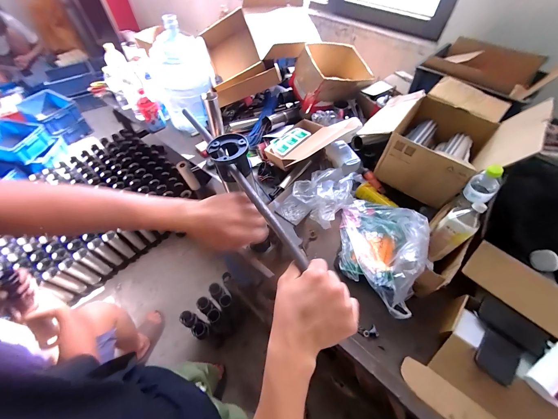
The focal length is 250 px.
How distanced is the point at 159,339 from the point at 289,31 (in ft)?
6.09

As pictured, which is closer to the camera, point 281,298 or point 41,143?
point 281,298

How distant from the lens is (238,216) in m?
0.42

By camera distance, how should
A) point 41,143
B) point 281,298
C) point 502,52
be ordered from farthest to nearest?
point 41,143 → point 502,52 → point 281,298

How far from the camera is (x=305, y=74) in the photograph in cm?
120.8

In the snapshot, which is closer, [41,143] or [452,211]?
[452,211]

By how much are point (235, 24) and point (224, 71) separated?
236 millimetres

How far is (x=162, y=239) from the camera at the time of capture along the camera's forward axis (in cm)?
171.5

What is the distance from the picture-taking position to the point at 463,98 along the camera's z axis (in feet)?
2.91

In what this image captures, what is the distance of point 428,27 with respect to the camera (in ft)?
4.11

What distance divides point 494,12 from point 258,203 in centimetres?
142.2

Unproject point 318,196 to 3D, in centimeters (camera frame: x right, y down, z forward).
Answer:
(14.2, -4.7, 88.0)

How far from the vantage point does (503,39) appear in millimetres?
1094

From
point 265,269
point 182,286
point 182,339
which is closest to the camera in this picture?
point 265,269

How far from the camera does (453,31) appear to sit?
1158 millimetres

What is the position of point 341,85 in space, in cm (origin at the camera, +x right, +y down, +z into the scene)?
(29.2, -57.7, 115.2)

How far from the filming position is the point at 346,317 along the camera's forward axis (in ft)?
0.91

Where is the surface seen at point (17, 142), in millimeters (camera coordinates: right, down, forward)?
(-2107, -541, 1993)

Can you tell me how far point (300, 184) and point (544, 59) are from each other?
1037mm

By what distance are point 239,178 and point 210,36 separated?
136.3 cm

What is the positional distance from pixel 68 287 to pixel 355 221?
5.187ft

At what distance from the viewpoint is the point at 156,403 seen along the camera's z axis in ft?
1.27

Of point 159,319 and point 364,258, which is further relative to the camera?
point 159,319
